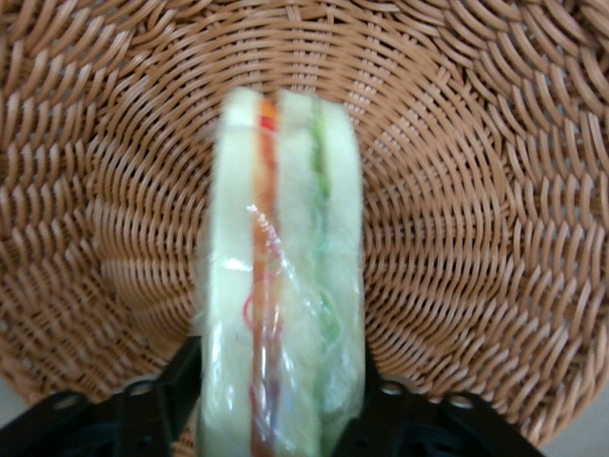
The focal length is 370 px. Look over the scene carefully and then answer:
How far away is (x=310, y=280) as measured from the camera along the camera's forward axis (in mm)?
121

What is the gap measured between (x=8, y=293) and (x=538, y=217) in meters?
0.249

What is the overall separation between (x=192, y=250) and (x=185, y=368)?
0.076 meters

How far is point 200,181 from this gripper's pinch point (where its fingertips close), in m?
0.091

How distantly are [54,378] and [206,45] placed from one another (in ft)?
0.577

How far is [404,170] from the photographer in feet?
0.571

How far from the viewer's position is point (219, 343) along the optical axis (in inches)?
4.71

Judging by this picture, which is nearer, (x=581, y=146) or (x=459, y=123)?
(x=581, y=146)

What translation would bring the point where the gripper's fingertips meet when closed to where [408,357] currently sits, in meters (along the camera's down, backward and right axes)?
(0.016, -0.040, 0.068)

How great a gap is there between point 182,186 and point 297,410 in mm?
120

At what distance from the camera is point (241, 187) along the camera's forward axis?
128mm

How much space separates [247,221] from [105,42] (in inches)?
4.16

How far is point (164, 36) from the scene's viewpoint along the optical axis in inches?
6.35

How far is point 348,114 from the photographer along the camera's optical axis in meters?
0.168

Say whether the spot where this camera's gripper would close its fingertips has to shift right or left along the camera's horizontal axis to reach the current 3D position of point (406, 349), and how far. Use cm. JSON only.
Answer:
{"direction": "right", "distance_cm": 6.7}

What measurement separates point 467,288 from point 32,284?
217mm

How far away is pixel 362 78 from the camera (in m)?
0.164

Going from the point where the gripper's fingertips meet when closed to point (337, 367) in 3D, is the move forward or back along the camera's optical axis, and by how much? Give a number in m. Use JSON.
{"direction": "back", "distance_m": 0.043}

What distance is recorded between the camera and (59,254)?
0.187m

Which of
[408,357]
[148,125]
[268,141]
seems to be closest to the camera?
[268,141]

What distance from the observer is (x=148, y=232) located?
191 mm

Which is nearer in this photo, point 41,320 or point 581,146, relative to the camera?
point 581,146

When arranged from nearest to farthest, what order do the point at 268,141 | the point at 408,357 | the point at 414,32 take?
the point at 268,141, the point at 414,32, the point at 408,357

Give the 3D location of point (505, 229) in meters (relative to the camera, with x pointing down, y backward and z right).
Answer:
(-0.002, -0.179, 0.097)

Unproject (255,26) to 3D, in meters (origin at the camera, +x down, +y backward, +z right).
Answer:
(-0.090, -0.160, -0.022)

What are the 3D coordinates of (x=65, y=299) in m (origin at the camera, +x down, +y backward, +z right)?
(0.034, -0.190, -0.125)
